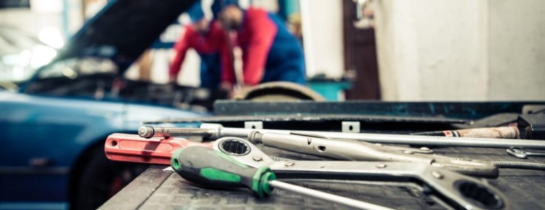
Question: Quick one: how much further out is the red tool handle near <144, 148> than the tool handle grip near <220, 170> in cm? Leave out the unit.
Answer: 7.4

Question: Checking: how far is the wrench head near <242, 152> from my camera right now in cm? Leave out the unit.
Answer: 51.6

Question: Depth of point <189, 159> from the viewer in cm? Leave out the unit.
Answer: 46.8

